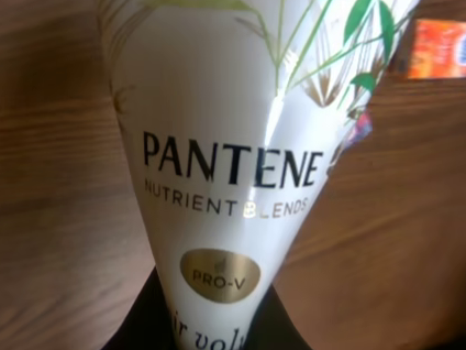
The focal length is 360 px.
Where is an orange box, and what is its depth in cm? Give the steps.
Location: (446, 39)
Edges: (444, 77), (447, 21)
Size in pixels = √((447 - 444)² + (77 - 21)²) = 56 px
Real size ≈ 5.1 cm
Depth = focal length × real size / size in pixels = 360 × 5.1 / 56 = 32.8 cm
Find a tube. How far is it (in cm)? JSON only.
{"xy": [210, 102], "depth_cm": 5.4}
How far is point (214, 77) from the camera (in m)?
0.054
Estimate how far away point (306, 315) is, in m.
0.392
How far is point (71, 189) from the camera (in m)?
0.293
